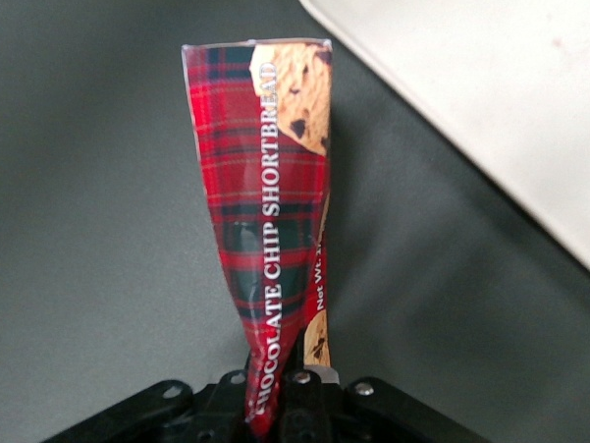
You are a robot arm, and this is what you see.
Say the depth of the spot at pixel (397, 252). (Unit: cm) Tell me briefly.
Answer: 18.9cm or so.
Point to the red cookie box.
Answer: (272, 226)
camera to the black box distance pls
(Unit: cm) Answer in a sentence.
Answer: I don't see the black box anywhere in the frame.
